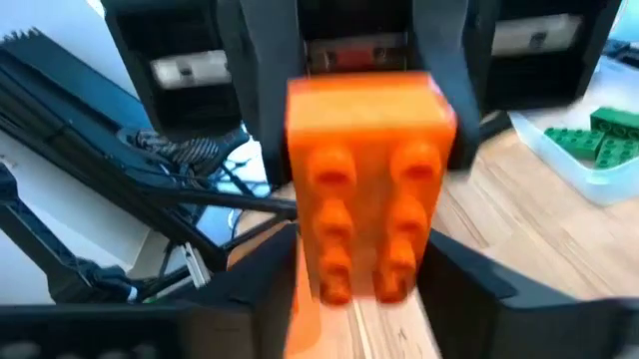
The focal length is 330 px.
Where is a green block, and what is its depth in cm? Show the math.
Position in the image: (613, 121)
Opposite edges: (612, 135), (618, 109)
Size in pixels = √((618 - 612)² + (135 - 109)²) = 27 px
Actual size ≈ 3.1 cm
Distance from the camera = focal length · actual size / size in pixels = 330 · 3.1 / 27 = 37.9 cm
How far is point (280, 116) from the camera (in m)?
0.08
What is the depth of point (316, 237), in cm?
7.5
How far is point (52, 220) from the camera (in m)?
2.37
